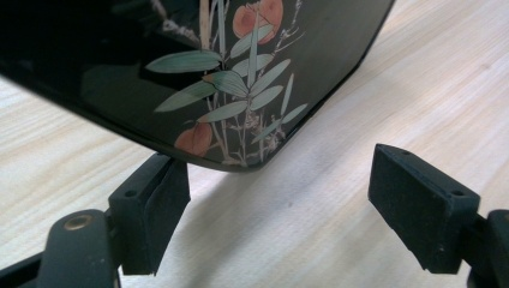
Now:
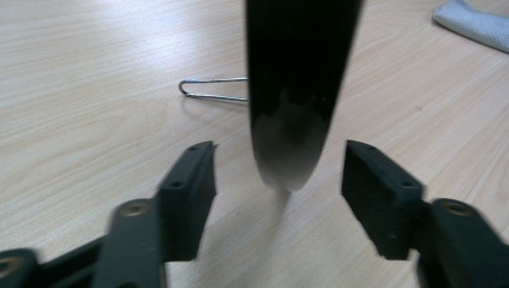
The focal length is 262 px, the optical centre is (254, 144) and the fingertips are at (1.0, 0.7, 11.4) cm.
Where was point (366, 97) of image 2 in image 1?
[420, 59]
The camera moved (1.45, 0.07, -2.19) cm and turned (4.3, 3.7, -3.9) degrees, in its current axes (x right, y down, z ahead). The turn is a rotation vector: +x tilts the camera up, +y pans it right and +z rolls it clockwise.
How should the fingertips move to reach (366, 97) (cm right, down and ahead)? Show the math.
Same point in image 1: (420, 59)
Lens distortion: small
Corrected for the turn = (420, 59) rotated by (-4.3, -3.7, 3.9) degrees = (399, 93)
Disparity in x = 399 - 366 = 33 px
Pixels from centre = 399 - 254 = 145 px
Depth = (focal length * move right - pixels from centre * move ahead) / disparity = (262 * 1.45 - 145 * (-2.19)) / 33 = (379.9 - (-317.55)) / 33 = 697.45 / 33 = 21.1 cm
Right of the camera = (x - centre x) * depth / focal length = (366 - 254) * 21.1 / 262 = 9.0 cm
Down from the camera = (y - centre y) * depth / focal length = (97 - 144) * 21.1 / 262 = -3.8 cm
Offset = (right, down, depth) - fingertips = (9.0, -3.8, 21.1) - (1.0, 0.7, 11.4) = (8.0, -4.5, 9.7) cm
Between the fingers? no
